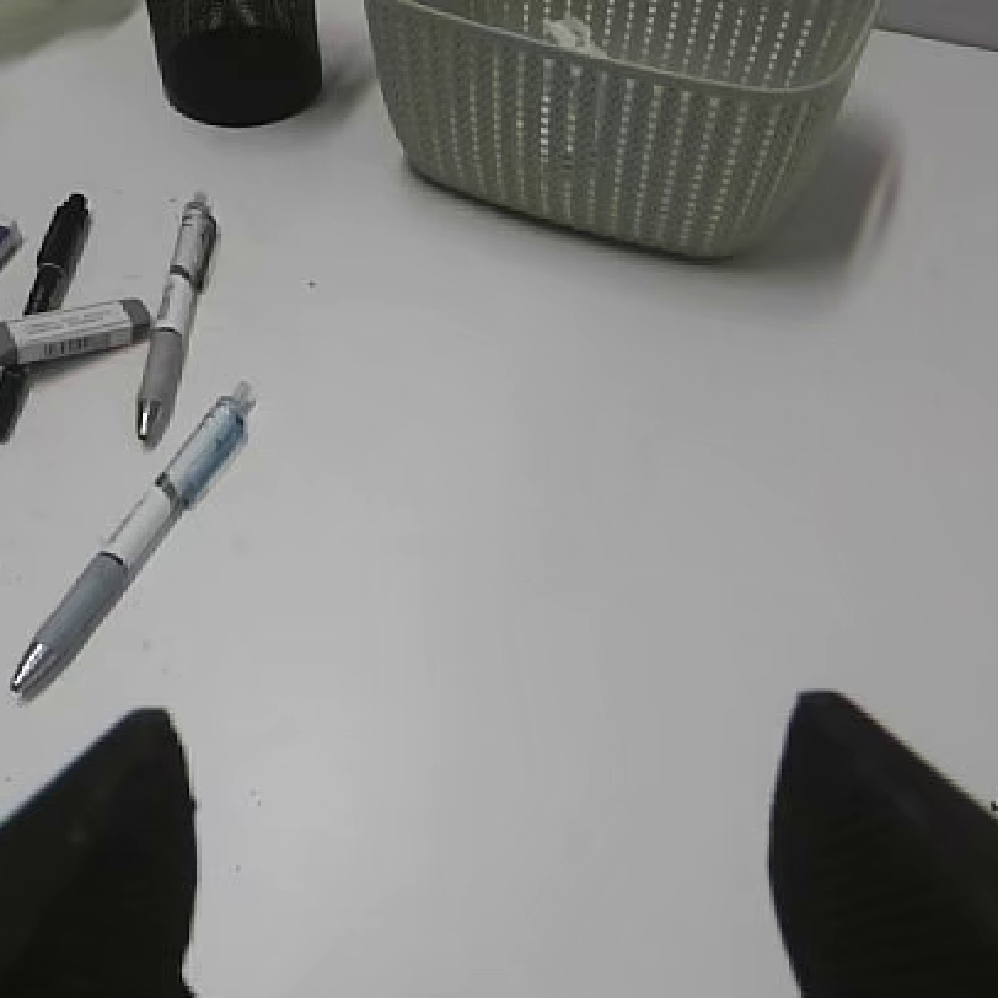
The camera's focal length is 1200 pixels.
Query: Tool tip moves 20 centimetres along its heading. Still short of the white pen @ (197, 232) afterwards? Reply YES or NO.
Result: YES.
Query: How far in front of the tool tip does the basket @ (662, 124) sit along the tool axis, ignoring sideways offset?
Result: 15.2 inches.
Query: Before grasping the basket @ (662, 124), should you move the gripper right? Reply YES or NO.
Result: YES.
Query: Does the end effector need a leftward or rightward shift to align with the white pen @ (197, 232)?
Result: Going by the photo, left.
